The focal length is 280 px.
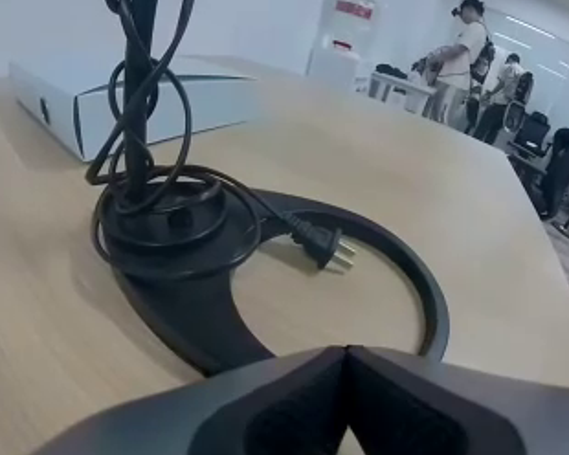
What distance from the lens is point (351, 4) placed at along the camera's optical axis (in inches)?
45.47

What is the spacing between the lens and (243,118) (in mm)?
366

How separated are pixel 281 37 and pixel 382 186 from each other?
119.6 cm

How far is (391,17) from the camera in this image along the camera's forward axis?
1939mm

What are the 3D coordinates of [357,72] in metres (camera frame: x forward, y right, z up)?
(1.319, 0.369, 0.842)

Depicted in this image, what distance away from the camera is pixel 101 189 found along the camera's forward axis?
0.205 m

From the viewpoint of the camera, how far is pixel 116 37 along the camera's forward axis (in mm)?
610

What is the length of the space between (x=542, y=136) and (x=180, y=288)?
5106 mm

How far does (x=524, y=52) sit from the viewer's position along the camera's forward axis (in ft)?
9.028

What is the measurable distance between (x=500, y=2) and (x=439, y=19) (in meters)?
1.039

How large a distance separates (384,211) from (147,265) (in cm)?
19.7

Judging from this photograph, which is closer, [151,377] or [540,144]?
[151,377]

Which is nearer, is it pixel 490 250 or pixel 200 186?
pixel 200 186

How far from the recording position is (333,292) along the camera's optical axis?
0.532 ft

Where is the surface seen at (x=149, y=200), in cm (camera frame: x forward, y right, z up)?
(15.0, -7.5, 1.4)

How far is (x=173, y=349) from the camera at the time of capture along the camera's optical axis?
12.4 centimetres

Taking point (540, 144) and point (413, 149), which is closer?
point (413, 149)
